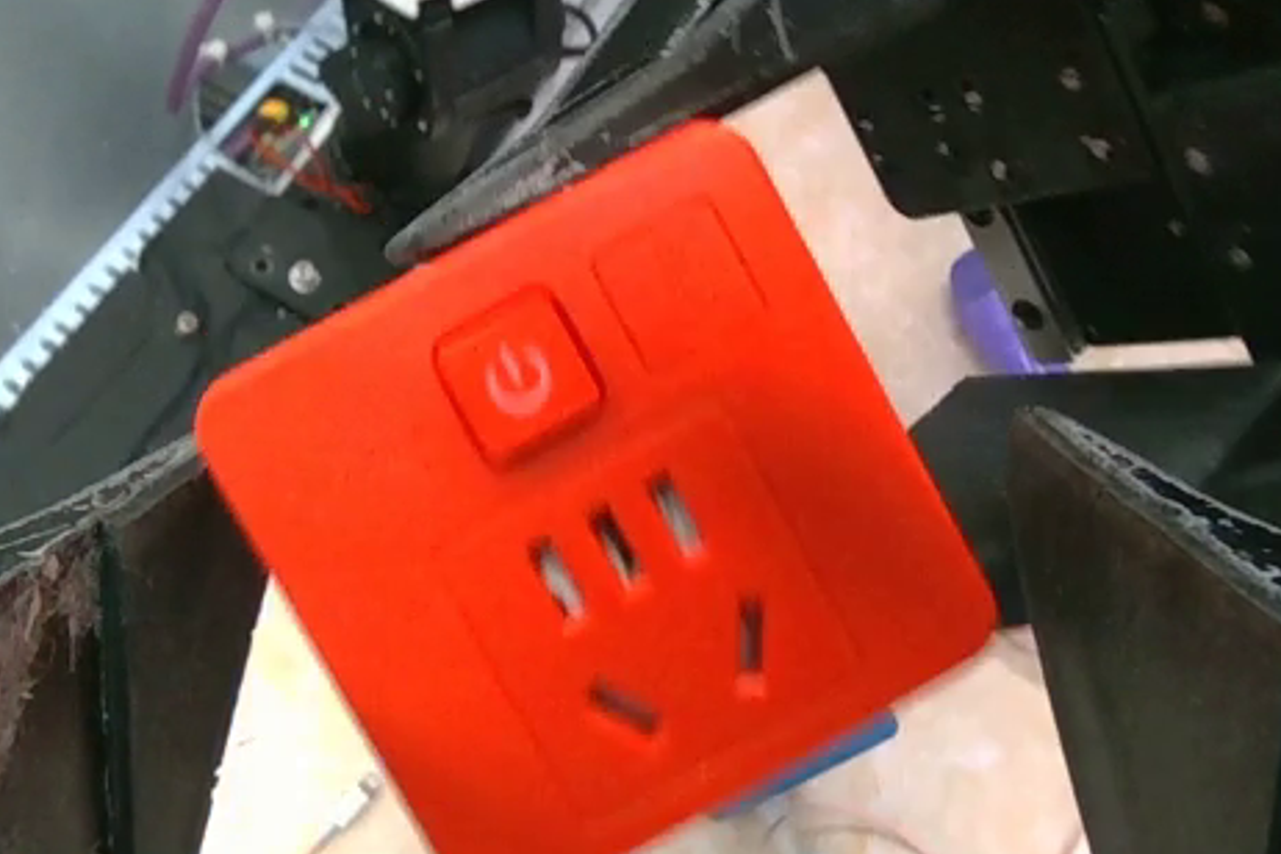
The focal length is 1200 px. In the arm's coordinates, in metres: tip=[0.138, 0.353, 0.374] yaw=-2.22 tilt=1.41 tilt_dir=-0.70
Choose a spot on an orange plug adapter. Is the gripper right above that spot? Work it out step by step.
Orange plug adapter: at (572, 478)
Going straight down, the gripper lands at: (642, 442)
Offset right in the picture ≈ -0.015 m
Offset up in the picture ≈ -0.018 m
Picture right, in the arm's axes = (cos(yaw), sin(yaw)) = (cos(-2.22), sin(-2.22)) = (-0.605, -0.797)
Picture up, in the arm's axes = (-sin(yaw), cos(yaw)) = (0.797, -0.605)
Move = offset right · picture right + offset up · picture up = -0.015 · (-0.605, -0.797) + (-0.018) · (0.797, -0.605) = (-0.005, 0.023) m
Goal = tip + move = (0.138, 0.353) + (-0.005, 0.023) = (0.133, 0.376) m
Distance to move = √((-0.005)² + 0.023²) = 0.024 m
Lined up (within 0.02 m)? 0.024 ≥ 0.02, so no
